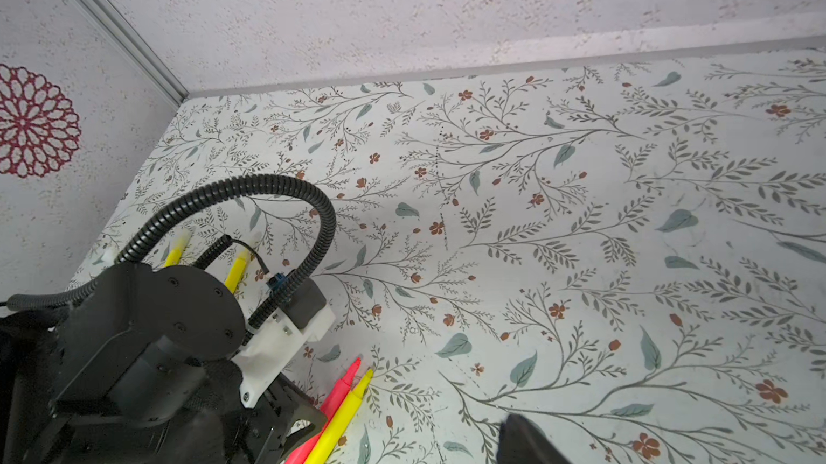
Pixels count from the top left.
Operator: How far to the side of the end effector does the yellow pen near column 337, row 424 lie?
Robot: left: 1.9cm
Operator: From the tips of the fingers, how far is it to the floral-patterned table sheet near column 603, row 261?
Robot: roughly 32.9cm
Operator: how much distance between gripper fingers and the pink pen near column 344, row 384
Robot: roughly 27.8cm
Operator: How far must the end effector move forward until its tips are level with the yellow pen near column 337, row 424?
Robot: roughly 16.4cm
